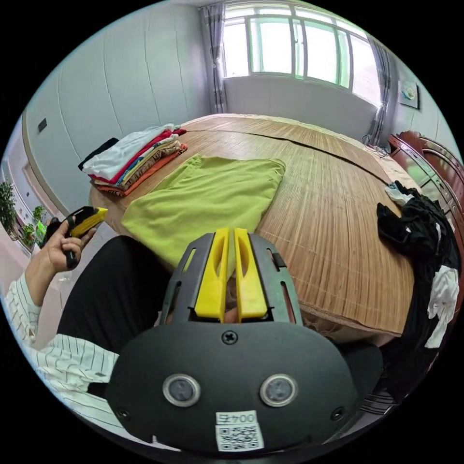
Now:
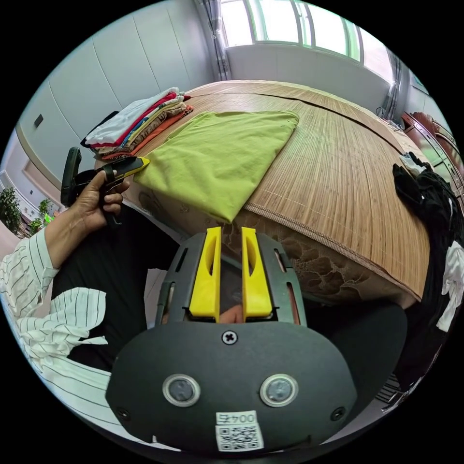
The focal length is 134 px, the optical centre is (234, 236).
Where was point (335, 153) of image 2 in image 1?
[318, 204]
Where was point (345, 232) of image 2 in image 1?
[318, 293]
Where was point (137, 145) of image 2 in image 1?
[132, 184]
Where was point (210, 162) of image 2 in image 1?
[199, 225]
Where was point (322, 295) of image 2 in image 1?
hidden
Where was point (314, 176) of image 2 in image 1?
[294, 238]
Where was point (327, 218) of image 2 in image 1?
[302, 282]
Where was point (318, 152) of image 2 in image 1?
[301, 206]
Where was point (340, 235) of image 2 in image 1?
[313, 297]
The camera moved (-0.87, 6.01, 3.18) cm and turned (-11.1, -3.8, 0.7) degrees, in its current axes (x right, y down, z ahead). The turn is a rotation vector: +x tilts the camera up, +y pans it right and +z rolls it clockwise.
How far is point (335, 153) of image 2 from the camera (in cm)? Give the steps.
In image 1: (318, 204)
Lens distortion: too large to triangulate
Depth ~ 22.4 cm
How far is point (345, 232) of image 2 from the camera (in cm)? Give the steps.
In image 1: (318, 293)
Lens distortion: too large to triangulate
Depth ~ 15.3 cm
